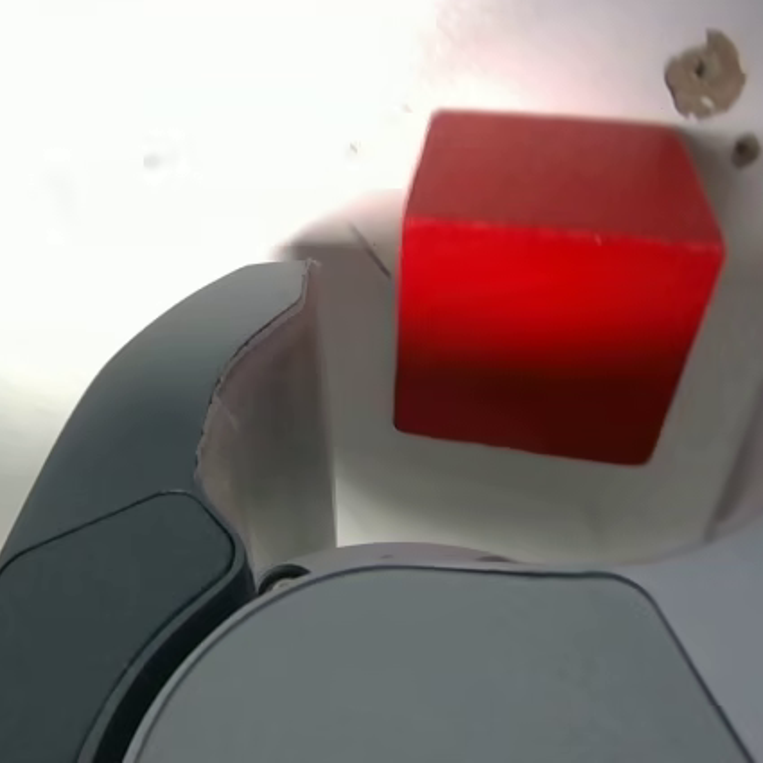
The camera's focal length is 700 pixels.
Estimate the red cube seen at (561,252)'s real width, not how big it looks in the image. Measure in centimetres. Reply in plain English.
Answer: A grasp on the red cube seen at (561,252) requires a jaw opening of about 3.9 cm.
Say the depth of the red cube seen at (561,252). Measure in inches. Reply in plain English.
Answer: The red cube seen at (561,252) has a depth from the camera of 3.5 in.
